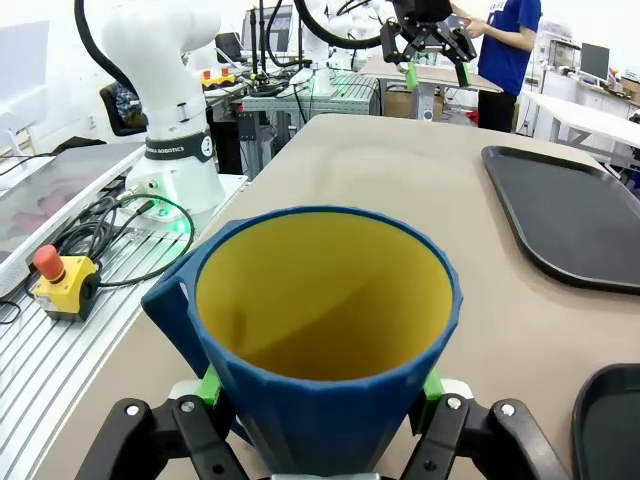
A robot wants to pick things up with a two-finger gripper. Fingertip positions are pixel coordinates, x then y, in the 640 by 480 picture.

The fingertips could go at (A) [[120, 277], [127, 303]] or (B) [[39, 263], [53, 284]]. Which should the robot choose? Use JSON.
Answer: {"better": "B", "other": "off_balance"}

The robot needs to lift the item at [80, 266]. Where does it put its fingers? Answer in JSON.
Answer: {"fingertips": [[30, 286], [71, 253]]}

